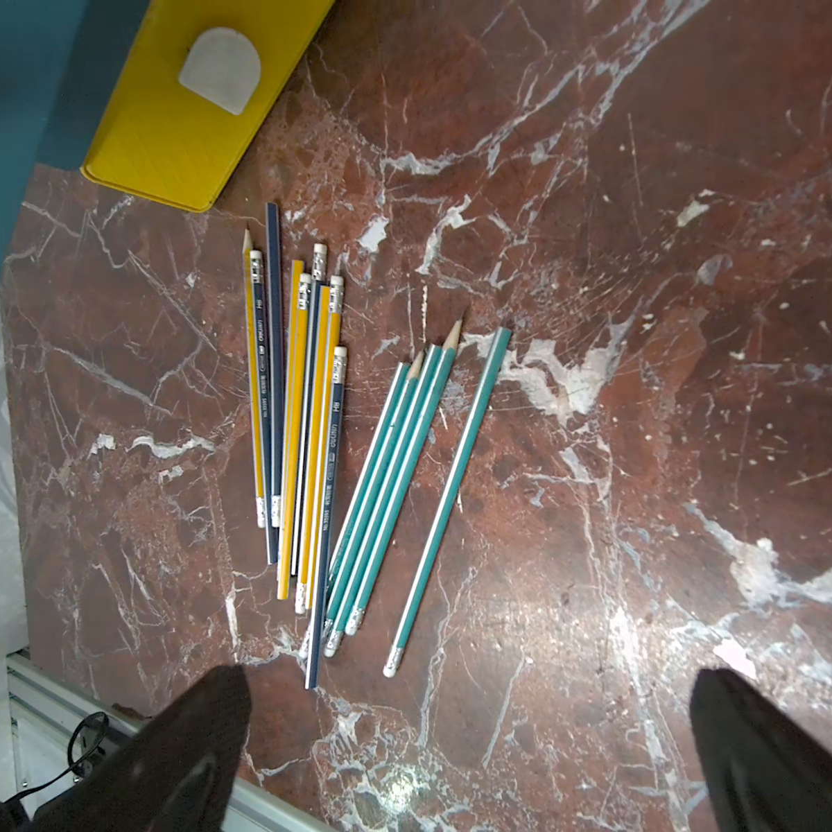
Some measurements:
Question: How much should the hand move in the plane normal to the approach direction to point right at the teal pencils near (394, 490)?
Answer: 41 mm left, then 57 mm down.

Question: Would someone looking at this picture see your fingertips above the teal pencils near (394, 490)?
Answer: No.

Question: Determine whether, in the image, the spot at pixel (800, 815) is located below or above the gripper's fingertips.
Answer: Below.

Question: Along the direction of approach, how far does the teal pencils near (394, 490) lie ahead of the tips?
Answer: 146 mm.

